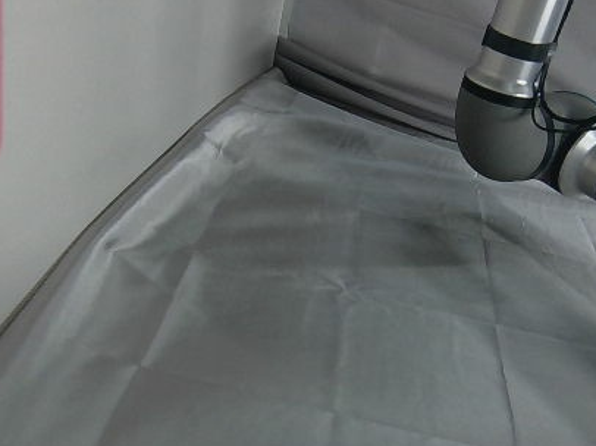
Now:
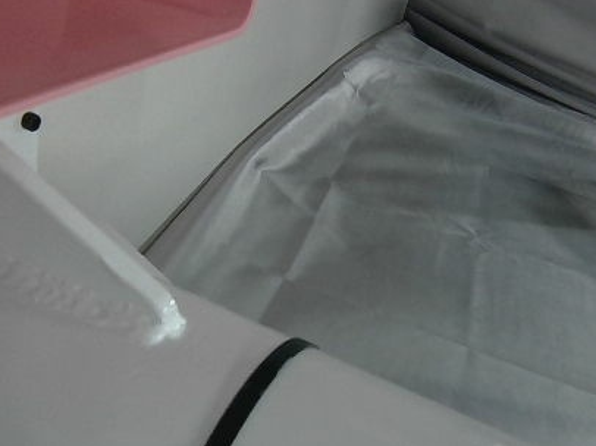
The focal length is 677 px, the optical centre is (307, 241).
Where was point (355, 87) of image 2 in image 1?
[219, 146]
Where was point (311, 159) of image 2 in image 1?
[171, 229]
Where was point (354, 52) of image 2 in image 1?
[216, 109]
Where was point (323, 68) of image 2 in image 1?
[182, 131]
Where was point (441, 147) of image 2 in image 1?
[310, 197]
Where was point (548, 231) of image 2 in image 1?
[417, 272]
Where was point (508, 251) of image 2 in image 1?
[377, 300]
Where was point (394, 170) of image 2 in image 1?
[261, 229]
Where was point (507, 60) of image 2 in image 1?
[378, 98]
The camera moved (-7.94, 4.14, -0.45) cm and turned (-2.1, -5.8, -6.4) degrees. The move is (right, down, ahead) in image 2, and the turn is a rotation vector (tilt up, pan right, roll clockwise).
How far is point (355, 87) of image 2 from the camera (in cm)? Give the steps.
Same point in image 1: (219, 146)
Lens distortion: small
Corrected for the turn = (219, 146) rotated by (2.1, 5.8, 6.4) degrees = (300, 116)
Disparity in x = 300 - 355 = -55 px
Pixels from centre = 300 - 307 = -7 px
Depth = (focal length × move right - pixels from centre × move ahead) / disparity = (677 × (-7.94) - (-7) × (-0.45)) / (-55) = (-5375.38 - 3.15) / (-55) = -5378.53 / (-55) = 97.8 cm
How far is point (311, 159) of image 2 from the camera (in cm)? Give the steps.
Same point in image 1: (171, 229)
Lens distortion: small
Corrected for the turn = (171, 229) rotated by (2.1, 5.8, 6.4) degrees = (244, 193)
Disparity in x = 244 - 311 = -67 px
Pixels from centre = 244 - 307 = -63 px
Depth = (focal length × move right - pixels from centre × move ahead) / disparity = (677 × (-7.94) - (-63) × (-0.45)) / (-67) = (-5375.38 - 28.35) / (-67) = -5403.73 / (-67) = 80.7 cm
